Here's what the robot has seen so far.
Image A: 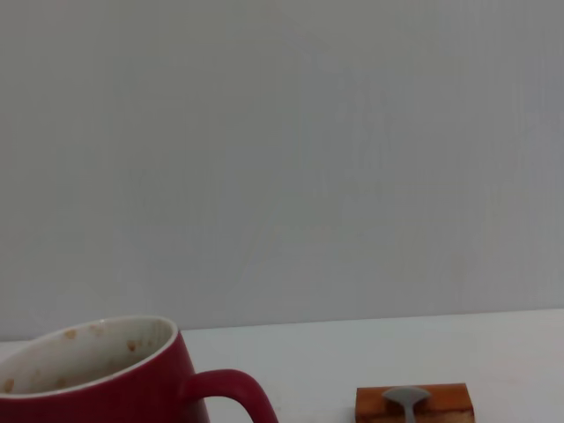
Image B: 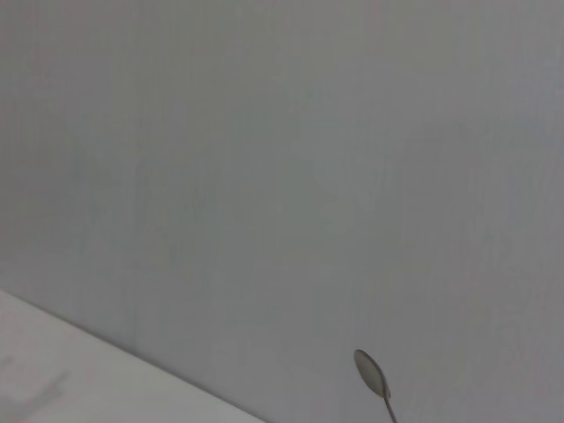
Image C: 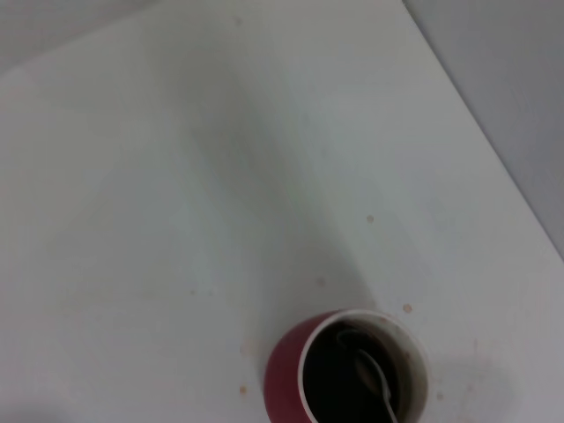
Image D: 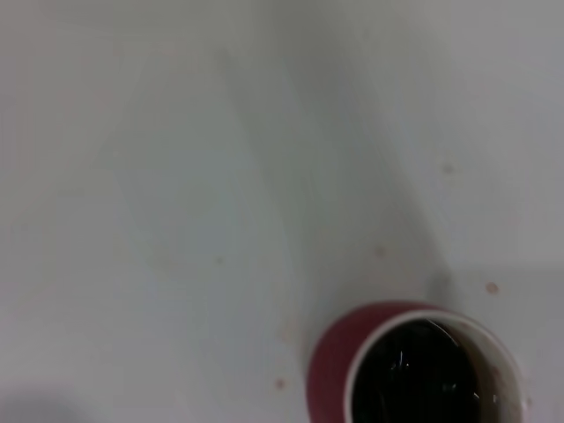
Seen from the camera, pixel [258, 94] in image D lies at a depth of 333 mm.
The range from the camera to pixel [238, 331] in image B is 521 mm.
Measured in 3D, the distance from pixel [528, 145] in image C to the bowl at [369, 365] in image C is 225 mm.
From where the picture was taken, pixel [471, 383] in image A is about 326 mm away.
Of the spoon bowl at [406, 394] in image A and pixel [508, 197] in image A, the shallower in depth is the spoon bowl at [406, 394] in image A.
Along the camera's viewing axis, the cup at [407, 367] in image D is 283 mm out.
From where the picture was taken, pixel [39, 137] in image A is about 456 mm away.
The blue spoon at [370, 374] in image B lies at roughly 456 mm from the camera.
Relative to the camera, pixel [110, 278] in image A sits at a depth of 479 mm.
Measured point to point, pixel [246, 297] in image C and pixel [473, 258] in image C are 191 mm apart.
